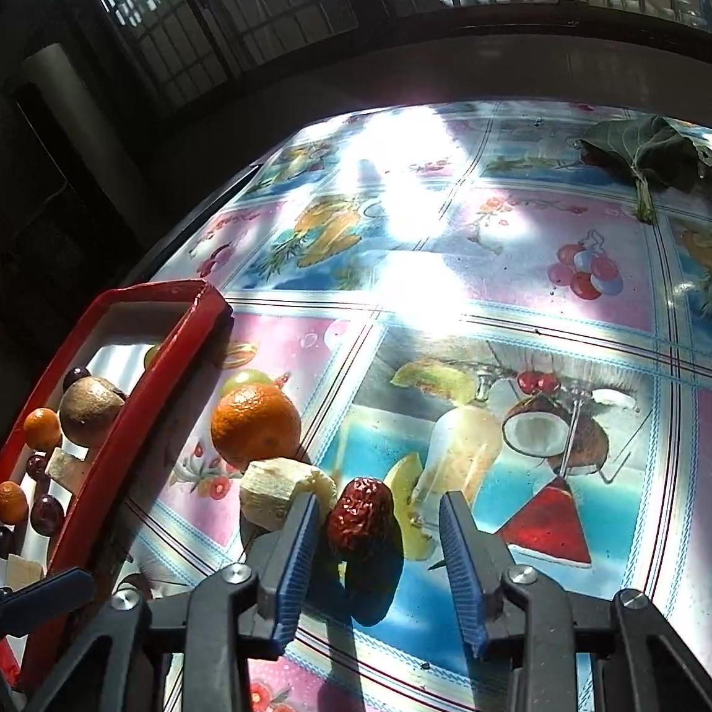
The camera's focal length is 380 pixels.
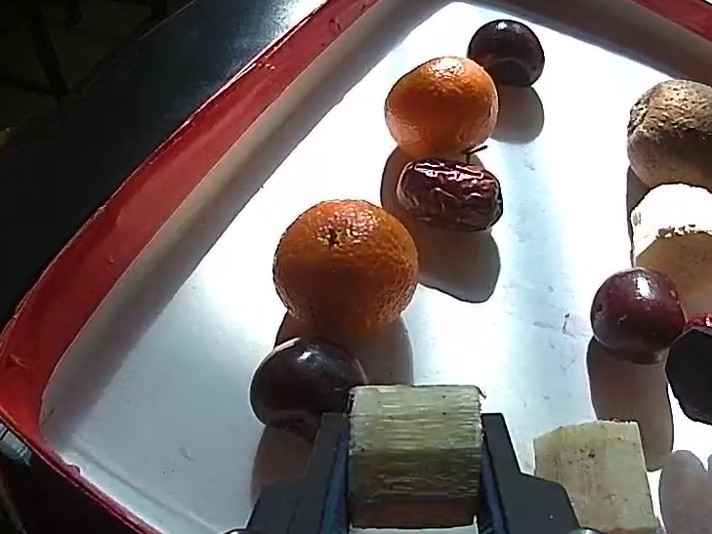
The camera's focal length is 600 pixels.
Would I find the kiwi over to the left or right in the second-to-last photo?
left

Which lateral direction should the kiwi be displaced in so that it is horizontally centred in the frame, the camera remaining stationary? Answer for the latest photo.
left

